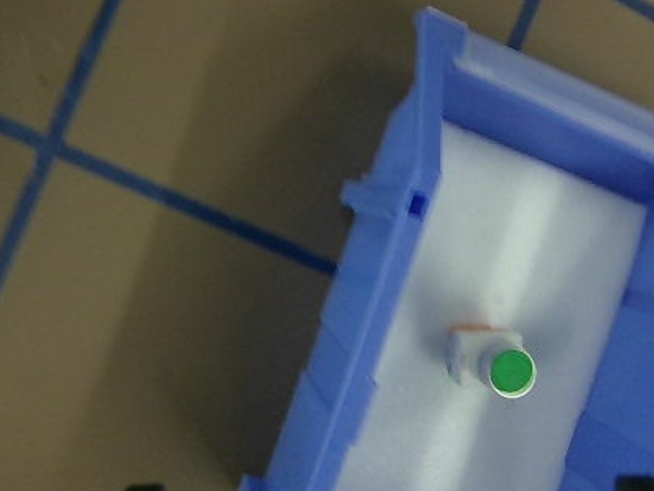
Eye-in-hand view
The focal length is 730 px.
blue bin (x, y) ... (374, 317)
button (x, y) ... (499, 368)
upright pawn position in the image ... can't see any upright pawn
